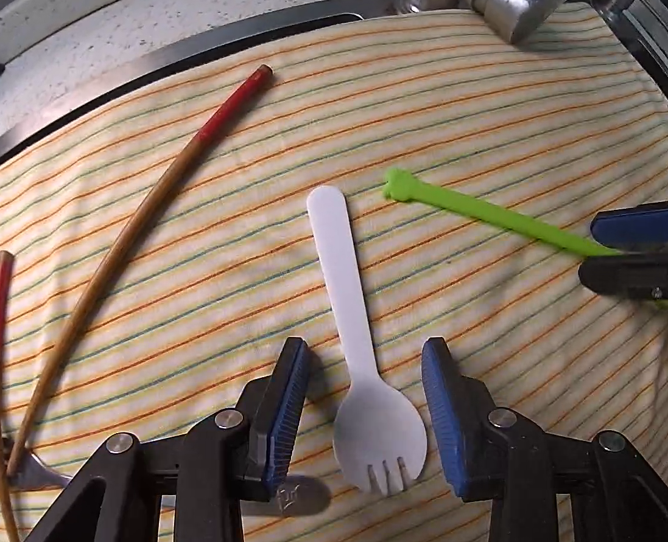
Relative to the spot at pixel (174, 265), how far back does the striped cloth at (494, 120) sit, in meters? Use a full sentence.
Answer:
Along the viewing axis, the striped cloth at (494, 120) lies beyond the spot at pixel (174, 265) by 0.023 meters.
Guess how far the spoon at (469, 208) is from the lens. In meters, please. Use a full sentence.
Answer:
The spoon at (469, 208) lies at roughly 0.141 meters from the camera.
camera to the white plastic spork at (348, 285) distance pls
In meters, please. Use a full sentence.
Answer:
The z-distance from the camera to the white plastic spork at (348, 285) is 0.133 meters.
distance camera the spot at pixel (537, 21)
In meters, please. Tell me briefly.
Answer:
The depth of the spot at pixel (537, 21) is 0.159 meters.
I need to know: is the spot at pixel (285, 163) over 0.2 meters from the camera? Yes or no?
Answer:
no
